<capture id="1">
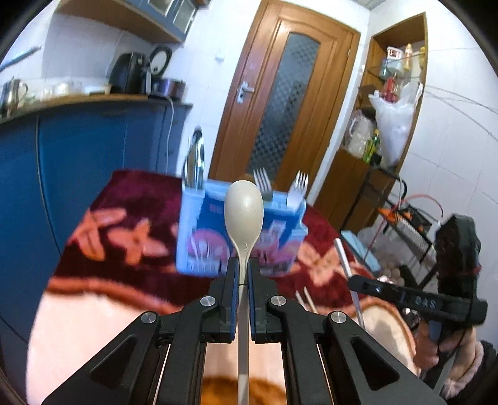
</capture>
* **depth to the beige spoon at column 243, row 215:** 124 mm.
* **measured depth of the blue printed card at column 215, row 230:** 219 mm.
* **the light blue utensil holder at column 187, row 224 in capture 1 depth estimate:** 222 mm.
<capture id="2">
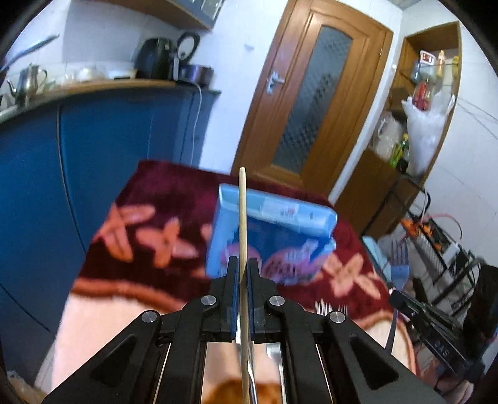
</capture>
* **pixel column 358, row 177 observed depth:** 1163 mm.
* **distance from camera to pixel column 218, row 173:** 511 mm.
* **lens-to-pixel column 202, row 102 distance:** 1130 mm.
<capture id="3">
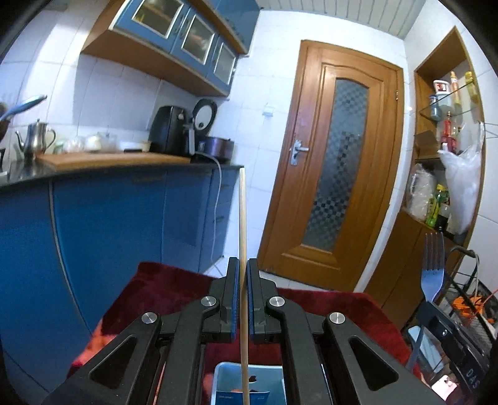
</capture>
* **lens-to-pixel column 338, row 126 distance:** 1105 mm.
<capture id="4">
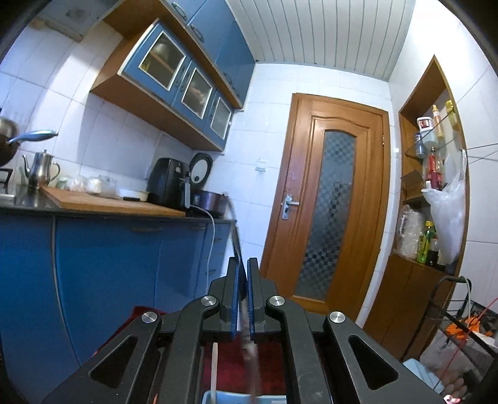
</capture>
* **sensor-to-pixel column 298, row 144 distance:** 1345 mm.
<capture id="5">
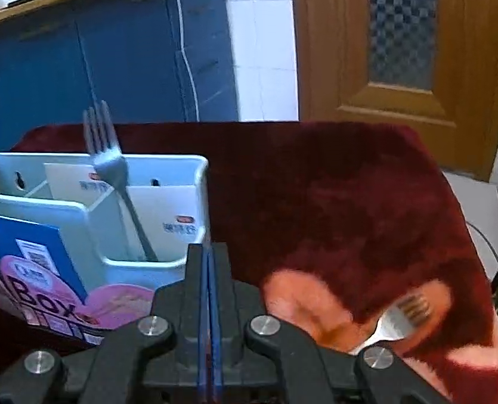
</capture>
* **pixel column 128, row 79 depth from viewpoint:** 988 mm.
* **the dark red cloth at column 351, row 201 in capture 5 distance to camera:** 326 mm.
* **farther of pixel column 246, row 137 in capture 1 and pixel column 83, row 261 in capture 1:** Pixel column 246, row 137 in capture 1.
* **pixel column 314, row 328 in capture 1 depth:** 64 mm.
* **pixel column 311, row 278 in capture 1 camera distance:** 300 mm.
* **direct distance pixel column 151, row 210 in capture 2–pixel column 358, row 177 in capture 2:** 1304 mm.
